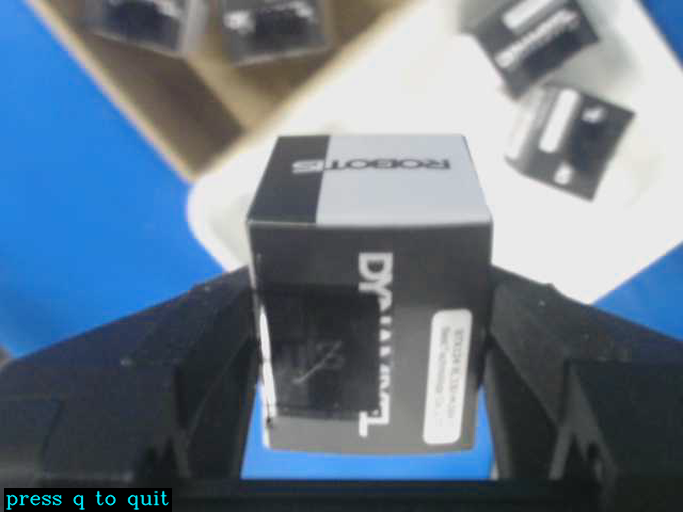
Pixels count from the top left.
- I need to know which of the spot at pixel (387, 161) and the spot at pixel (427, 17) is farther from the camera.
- the spot at pixel (427, 17)
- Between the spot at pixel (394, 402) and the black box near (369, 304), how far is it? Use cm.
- roughly 2.5 cm
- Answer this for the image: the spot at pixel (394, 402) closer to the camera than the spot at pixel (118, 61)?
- yes
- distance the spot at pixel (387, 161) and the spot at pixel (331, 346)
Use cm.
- roughly 4.1 cm
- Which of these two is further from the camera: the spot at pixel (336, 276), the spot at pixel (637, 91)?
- the spot at pixel (637, 91)
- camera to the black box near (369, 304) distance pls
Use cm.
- roughly 13.1 cm
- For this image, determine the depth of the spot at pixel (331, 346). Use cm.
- roughly 13.7 cm
